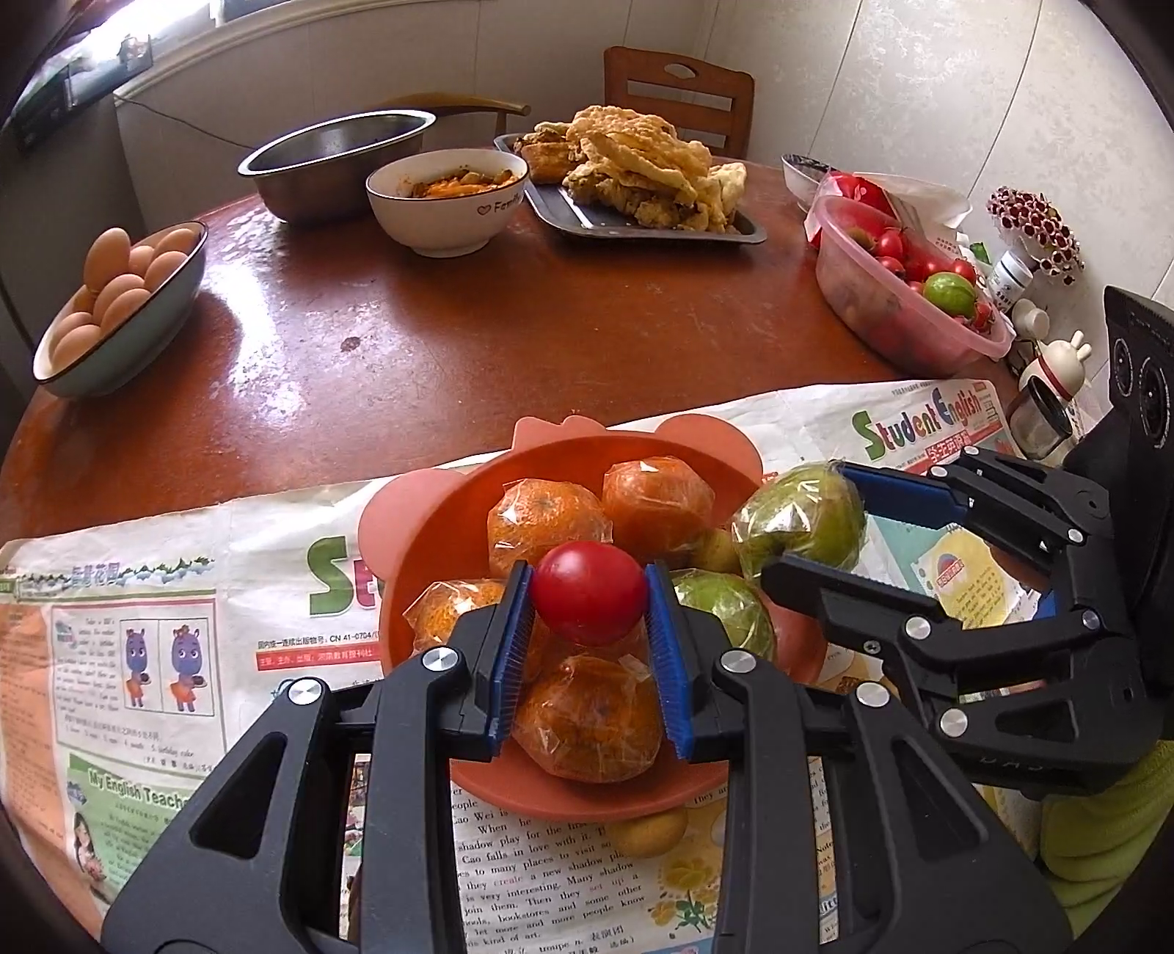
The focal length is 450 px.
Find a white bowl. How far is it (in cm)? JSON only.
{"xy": [454, 227], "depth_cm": 24.9}
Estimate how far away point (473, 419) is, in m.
0.209
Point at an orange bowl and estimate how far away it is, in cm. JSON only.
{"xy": [422, 531], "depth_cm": 14.5}
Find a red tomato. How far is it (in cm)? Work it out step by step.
Position in the image: (588, 591)
Edge pixels: (549, 551), (629, 631)
Apparent size = sqrt((629 - 549)^2 + (631 - 551)^2) = 113 px
True size ≈ 2.9 cm
Distance from the camera = focal length * true size / apparent size = 450 * 2.9 / 113 = 11.5 cm
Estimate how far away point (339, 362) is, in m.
0.219
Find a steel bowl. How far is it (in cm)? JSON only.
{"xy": [312, 173], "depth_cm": 24.2}
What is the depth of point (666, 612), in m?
0.098
